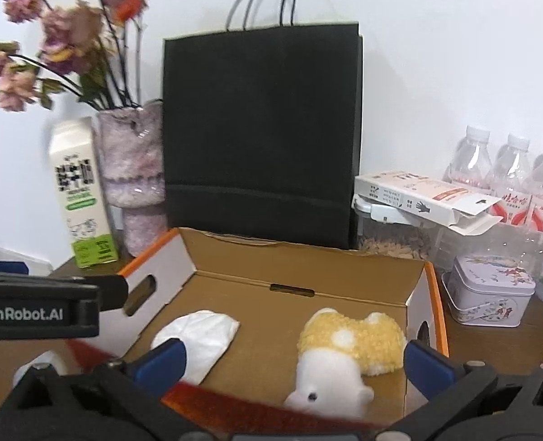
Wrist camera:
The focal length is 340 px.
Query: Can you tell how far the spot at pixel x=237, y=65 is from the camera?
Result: Depth: 14.1 inches.
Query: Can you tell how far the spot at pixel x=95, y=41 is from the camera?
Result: Depth: 13.6 inches.
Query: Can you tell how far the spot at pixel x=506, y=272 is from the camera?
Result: Depth: 13.4 inches.
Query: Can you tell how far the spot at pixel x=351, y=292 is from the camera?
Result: Depth: 15.7 inches.
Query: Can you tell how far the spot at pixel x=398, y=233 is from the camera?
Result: Depth: 14.9 inches.
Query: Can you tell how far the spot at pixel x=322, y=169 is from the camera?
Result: Depth: 14.3 inches.
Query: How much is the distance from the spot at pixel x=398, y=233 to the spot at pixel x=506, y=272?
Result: approx 6.0 inches
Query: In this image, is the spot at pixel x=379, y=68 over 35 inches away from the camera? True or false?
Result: False
